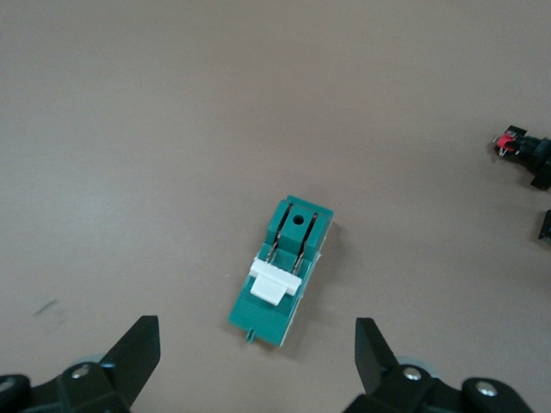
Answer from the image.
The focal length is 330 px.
(1) What is the forward (approach-axis) distance from the jaw tips to the switch at 284,275? Measure in m.
Solution: 0.084 metres
(2) How far left or right of the fingertips is the switch at 284,275? Measure in m.
Solution: right by 0.015 metres
